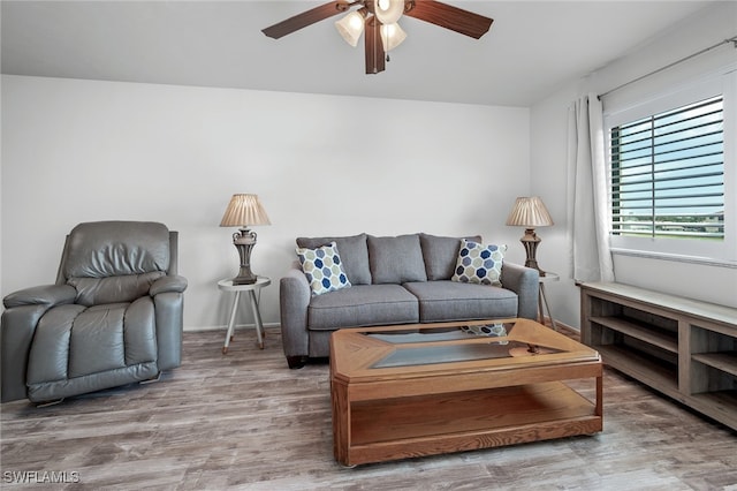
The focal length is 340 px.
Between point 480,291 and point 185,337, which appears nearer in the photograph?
point 480,291

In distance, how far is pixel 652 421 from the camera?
1790mm

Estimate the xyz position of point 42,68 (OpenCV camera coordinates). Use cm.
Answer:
(-281, -152, 296)

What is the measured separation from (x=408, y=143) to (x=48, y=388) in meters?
3.52

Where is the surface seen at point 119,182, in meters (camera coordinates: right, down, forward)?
(-2.39, -0.60, 3.30)

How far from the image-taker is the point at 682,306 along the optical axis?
2.00 metres

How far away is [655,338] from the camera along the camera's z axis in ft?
6.95

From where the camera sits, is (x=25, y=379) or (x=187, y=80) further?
(x=187, y=80)

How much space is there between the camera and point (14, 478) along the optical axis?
4.72 feet

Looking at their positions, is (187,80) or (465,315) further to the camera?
(187,80)

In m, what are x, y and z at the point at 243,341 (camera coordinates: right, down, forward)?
(-1.14, 0.87, 3.12)

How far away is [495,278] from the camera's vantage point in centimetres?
300

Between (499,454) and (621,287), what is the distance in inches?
68.2

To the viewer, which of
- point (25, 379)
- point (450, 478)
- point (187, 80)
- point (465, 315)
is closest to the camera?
point (450, 478)

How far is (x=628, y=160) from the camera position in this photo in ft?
9.02

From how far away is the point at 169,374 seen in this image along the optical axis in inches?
96.7

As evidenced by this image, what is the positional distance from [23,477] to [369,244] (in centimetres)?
255

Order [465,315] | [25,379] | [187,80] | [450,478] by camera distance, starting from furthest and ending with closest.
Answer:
1. [187,80]
2. [465,315]
3. [25,379]
4. [450,478]

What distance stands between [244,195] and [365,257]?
1.21 metres

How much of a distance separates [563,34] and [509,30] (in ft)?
1.32

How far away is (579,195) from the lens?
303cm

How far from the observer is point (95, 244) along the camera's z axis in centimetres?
263

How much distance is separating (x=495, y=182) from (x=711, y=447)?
116 inches
